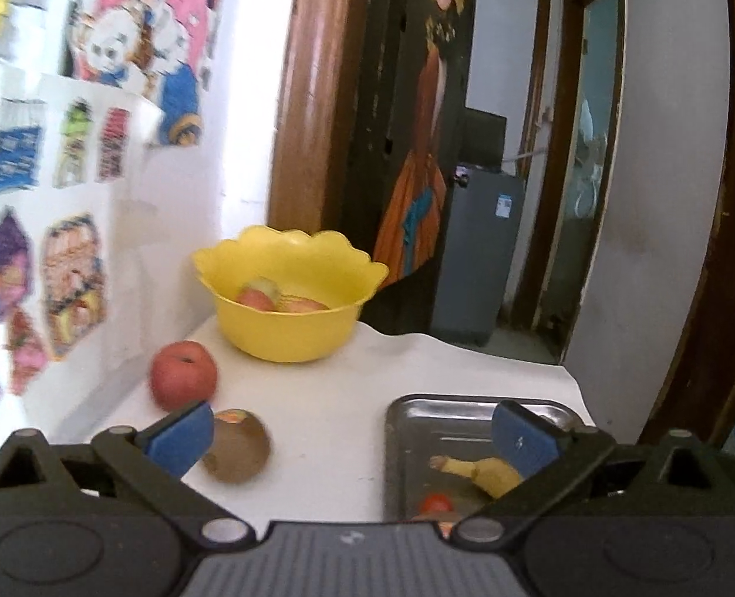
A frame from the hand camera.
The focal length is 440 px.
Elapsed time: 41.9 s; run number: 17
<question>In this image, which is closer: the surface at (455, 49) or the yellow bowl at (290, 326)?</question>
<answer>yellow bowl at (290, 326)</answer>
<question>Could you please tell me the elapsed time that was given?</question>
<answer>The elapsed time given is 41.9 s.</answer>
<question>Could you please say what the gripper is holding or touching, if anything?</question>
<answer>It doesn't appear to be holding anything.</answer>
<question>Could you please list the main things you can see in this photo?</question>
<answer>Yellow bowl, fruit, metal tray, drawings, doorway, gripper</answer>
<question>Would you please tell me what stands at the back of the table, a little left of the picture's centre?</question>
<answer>It is a yellow bowl with a scalloped rim.</answer>
